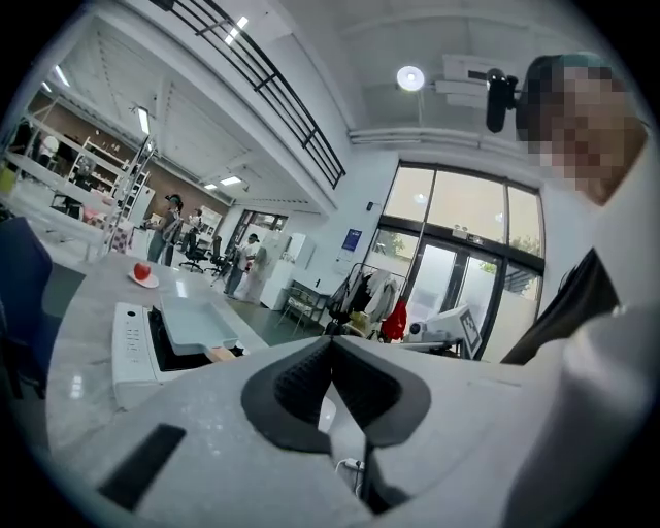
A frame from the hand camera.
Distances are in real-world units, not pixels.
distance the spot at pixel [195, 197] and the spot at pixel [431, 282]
about 697 centimeters
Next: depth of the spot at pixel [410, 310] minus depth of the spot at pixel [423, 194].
about -41 centimeters
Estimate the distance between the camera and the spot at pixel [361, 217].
about 285 centimeters
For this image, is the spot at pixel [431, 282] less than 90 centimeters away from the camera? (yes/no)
no
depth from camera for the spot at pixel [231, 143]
about 205 centimeters
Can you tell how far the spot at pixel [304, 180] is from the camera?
about 233 centimeters
